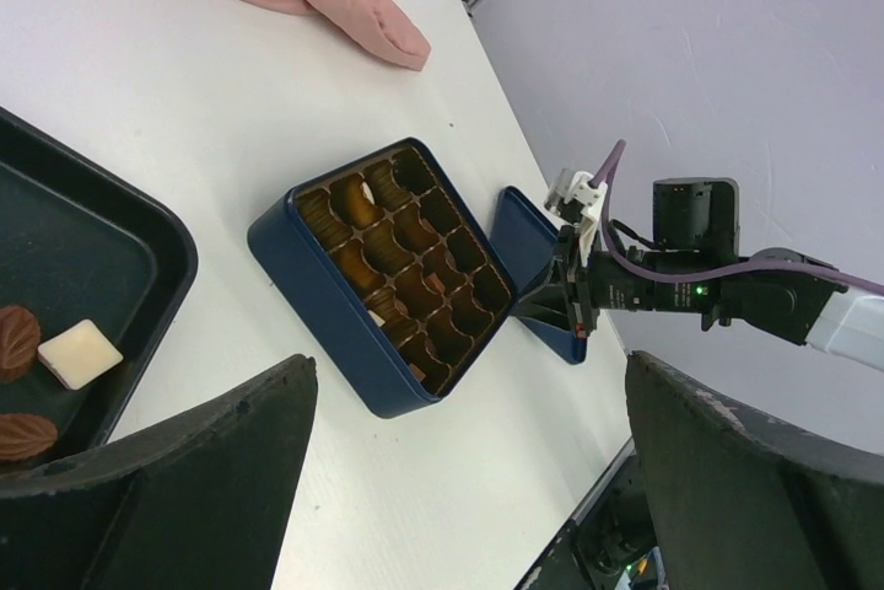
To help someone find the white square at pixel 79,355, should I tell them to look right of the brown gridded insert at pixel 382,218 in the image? no
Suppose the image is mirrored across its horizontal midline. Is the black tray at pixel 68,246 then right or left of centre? left
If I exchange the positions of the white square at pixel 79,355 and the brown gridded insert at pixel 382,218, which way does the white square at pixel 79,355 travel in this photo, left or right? right
